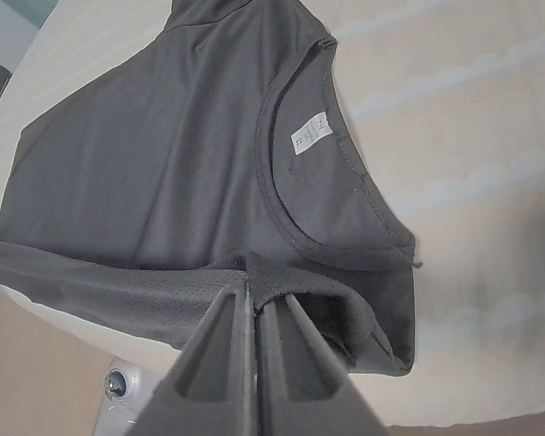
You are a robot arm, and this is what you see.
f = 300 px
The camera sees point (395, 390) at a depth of 16.5 centimetres.
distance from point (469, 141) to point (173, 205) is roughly 22.8 centimetres
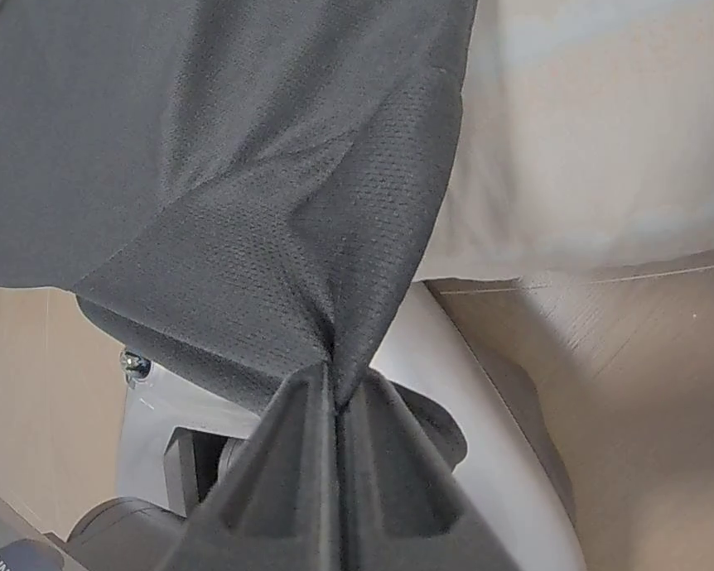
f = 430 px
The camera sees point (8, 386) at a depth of 127.5 centimetres.
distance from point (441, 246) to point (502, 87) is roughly 6.3 centimetres
